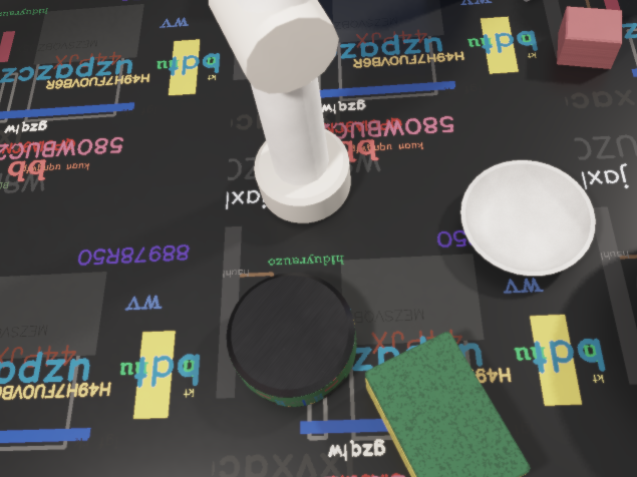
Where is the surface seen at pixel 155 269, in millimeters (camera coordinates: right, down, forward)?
(-122, 23, 517)

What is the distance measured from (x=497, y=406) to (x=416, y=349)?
6.9 centimetres

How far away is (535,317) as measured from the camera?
476 millimetres

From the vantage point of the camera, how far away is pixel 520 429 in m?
0.45

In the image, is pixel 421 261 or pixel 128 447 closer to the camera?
pixel 128 447

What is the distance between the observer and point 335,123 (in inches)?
22.04

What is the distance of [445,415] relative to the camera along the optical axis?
41.7 centimetres

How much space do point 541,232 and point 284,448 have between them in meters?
0.23

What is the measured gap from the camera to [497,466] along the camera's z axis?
40.2 cm

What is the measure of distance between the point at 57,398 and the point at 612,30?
49.7 cm

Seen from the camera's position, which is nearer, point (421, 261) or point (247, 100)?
point (421, 261)

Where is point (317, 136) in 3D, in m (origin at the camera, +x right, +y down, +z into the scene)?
(-0.001, -0.068, 0.456)

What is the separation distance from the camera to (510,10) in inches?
23.46

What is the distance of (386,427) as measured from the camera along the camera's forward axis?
448 millimetres

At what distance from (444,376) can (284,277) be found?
12.3 cm

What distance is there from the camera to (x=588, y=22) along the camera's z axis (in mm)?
541

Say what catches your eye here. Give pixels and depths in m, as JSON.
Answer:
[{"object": "can", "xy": [292, 339], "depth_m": 0.447}, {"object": "bowl", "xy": [528, 217], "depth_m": 0.504}, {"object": "sponge", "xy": [444, 426], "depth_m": 0.415}]
